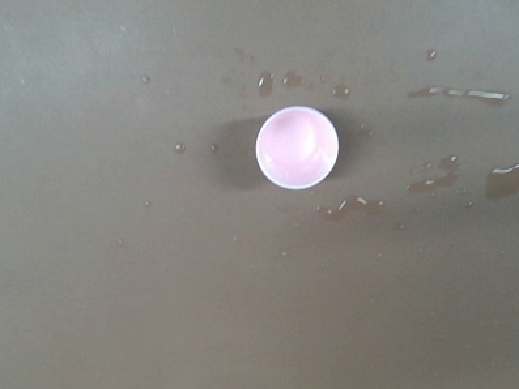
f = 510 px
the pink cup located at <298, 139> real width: 3.0 inches
